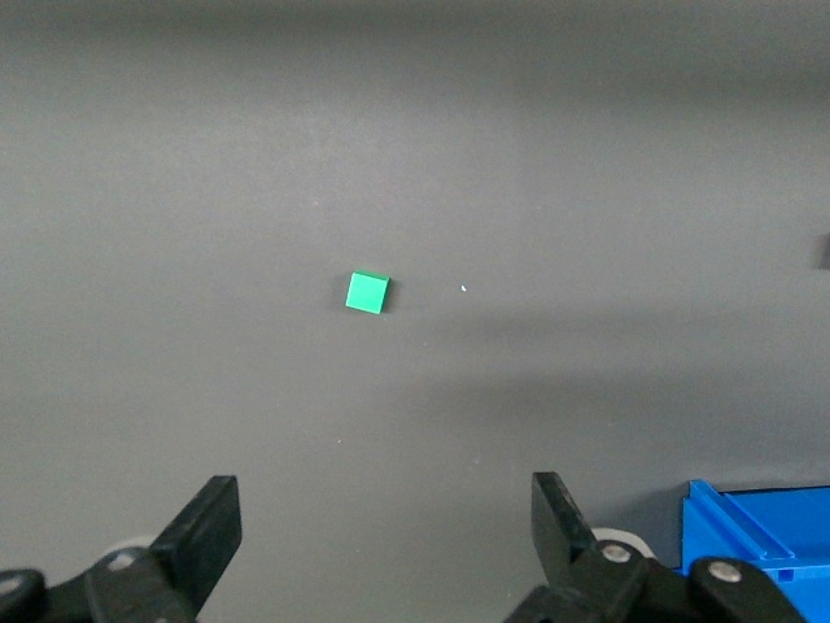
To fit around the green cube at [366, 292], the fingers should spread 0.041 metres.
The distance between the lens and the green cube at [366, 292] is 0.511 metres.
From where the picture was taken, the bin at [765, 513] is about 0.530 metres away.
